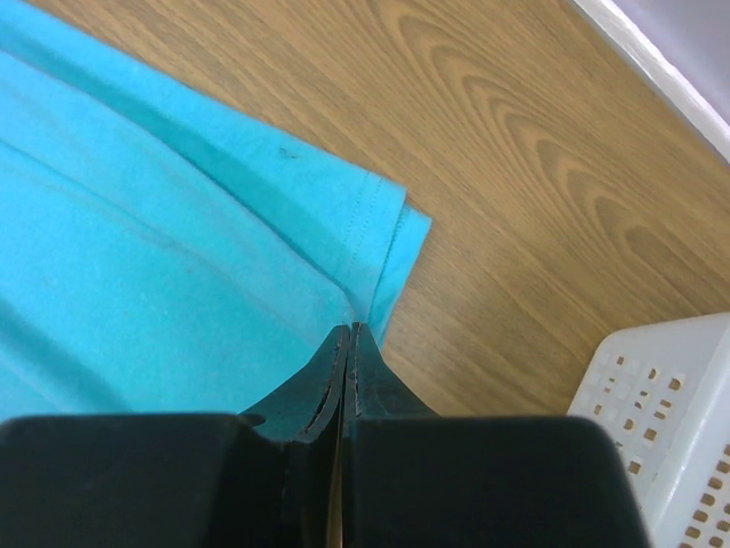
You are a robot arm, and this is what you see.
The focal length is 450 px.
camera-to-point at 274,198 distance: 203 millimeters
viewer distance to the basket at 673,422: 139 millimeters
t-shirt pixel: 137,263
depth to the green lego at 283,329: Not in frame
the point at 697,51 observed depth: 220 millimeters
